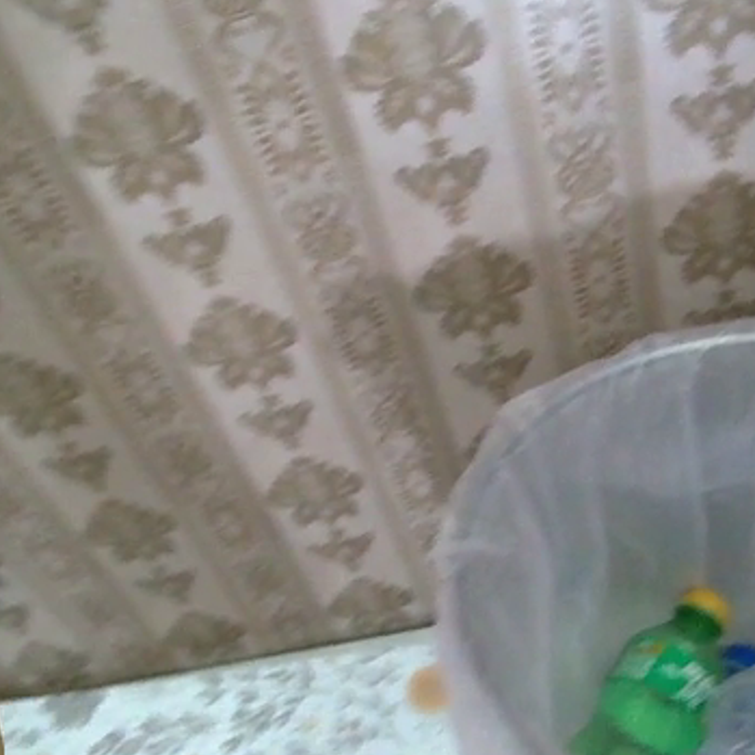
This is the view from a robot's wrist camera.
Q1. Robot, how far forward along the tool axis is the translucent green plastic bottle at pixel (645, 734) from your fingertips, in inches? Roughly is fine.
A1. Roughly 11 inches

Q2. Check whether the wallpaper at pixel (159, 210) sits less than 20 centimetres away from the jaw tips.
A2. No

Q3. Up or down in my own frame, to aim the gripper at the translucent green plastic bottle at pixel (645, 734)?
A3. Down

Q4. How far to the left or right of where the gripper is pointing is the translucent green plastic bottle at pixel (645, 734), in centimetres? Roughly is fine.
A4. 14 centimetres to the right

